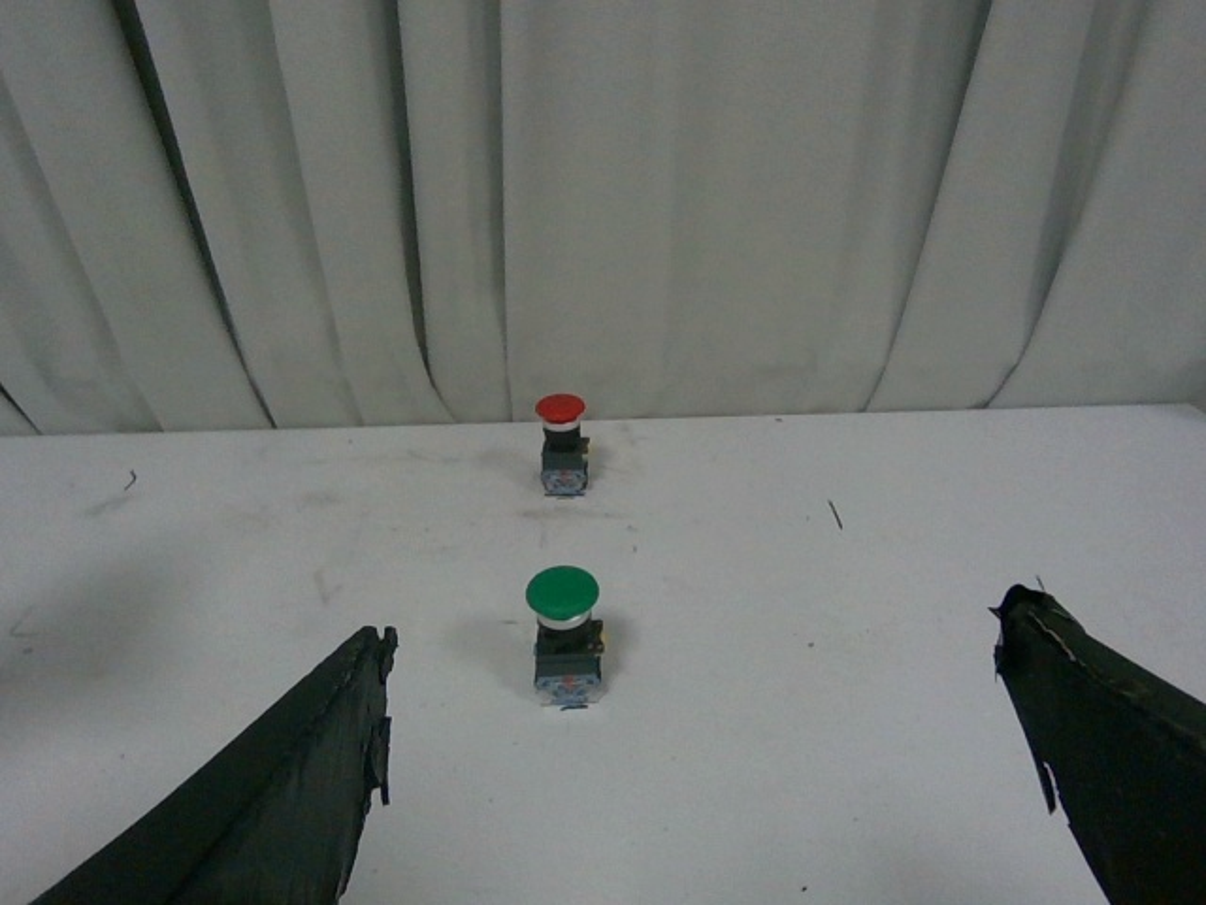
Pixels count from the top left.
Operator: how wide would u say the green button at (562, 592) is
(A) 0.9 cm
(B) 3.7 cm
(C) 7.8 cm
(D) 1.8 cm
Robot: B
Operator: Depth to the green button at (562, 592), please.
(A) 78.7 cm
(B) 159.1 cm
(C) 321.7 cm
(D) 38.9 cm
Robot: D
